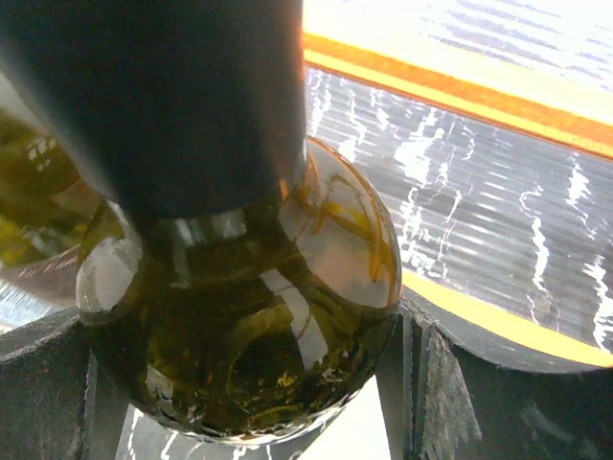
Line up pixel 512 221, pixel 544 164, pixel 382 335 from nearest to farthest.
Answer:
pixel 382 335 → pixel 512 221 → pixel 544 164

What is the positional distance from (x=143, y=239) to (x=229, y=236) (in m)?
0.016

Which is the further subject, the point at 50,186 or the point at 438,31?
the point at 438,31

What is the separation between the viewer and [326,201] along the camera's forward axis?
3.47 inches

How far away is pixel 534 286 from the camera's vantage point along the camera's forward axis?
29.5 centimetres

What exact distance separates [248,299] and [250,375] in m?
0.015

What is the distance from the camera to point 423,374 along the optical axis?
0.308ft

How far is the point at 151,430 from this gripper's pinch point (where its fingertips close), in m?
0.161

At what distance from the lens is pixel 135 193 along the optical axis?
0.201ft

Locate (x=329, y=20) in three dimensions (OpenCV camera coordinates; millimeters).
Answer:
(9, -86, 172)

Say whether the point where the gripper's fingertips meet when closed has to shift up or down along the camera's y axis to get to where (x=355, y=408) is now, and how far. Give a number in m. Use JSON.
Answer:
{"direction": "down", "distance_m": 0.090}

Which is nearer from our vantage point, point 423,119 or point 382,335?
point 382,335

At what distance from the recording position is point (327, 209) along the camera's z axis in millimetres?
88

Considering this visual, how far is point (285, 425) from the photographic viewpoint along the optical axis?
8.7cm

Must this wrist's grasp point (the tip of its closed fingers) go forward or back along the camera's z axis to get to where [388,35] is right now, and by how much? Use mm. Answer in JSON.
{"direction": "forward", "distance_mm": 20}

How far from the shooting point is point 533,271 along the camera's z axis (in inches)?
11.78

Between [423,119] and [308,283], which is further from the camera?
[423,119]

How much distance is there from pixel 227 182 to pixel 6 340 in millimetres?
60

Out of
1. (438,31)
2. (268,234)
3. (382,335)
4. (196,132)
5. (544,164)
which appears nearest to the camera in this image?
(196,132)

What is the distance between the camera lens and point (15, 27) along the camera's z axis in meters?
0.041

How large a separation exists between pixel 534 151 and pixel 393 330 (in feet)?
0.971

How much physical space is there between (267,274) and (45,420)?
4.8 cm

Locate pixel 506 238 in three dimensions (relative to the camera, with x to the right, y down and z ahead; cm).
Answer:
(14.4, 0.6, 30.9)

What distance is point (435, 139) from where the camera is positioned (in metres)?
0.343

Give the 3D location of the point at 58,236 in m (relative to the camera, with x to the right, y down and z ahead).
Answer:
(-0.072, 0.002, 0.116)

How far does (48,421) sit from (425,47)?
17.1 cm

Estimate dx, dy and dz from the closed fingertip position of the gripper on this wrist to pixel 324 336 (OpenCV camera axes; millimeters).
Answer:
(20, 2, -64)
